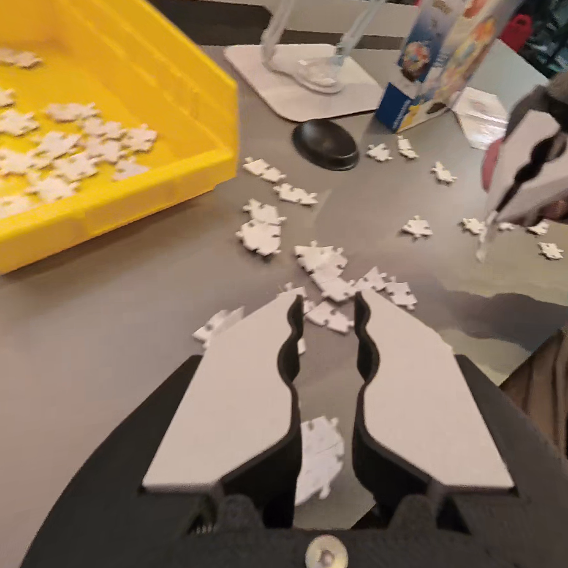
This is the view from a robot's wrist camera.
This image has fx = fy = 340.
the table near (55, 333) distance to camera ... 0.261 m.
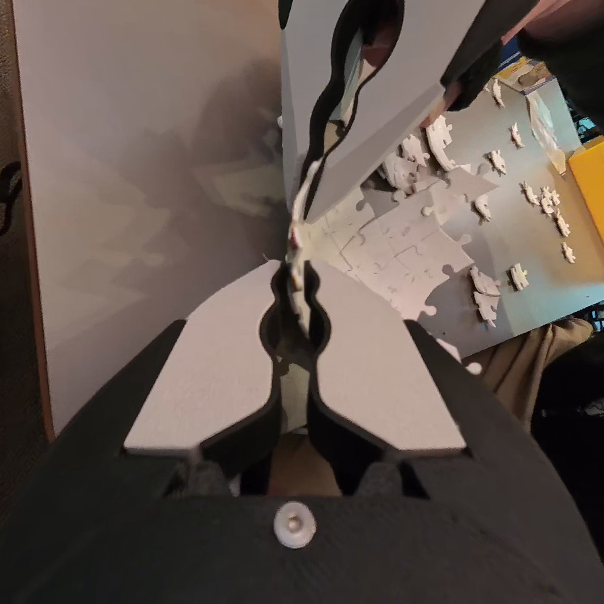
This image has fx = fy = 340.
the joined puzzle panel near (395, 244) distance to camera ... 0.188 m.
